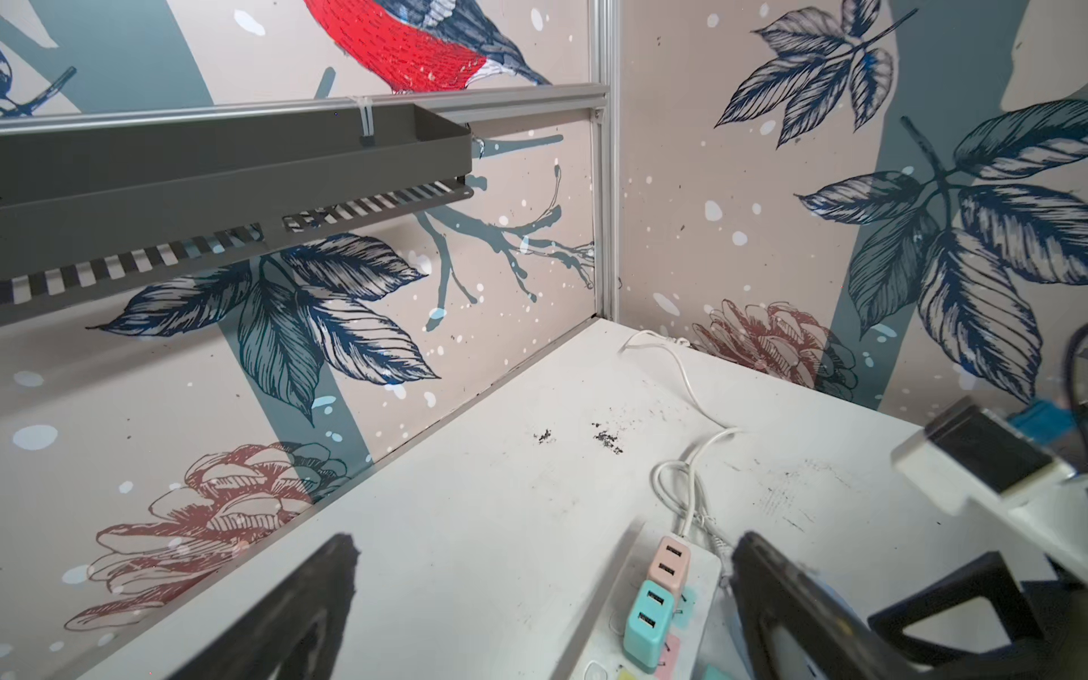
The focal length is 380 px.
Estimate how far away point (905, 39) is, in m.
0.419
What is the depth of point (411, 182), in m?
0.358
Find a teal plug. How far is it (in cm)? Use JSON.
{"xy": [651, 610], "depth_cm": 29.4}
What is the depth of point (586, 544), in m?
0.422
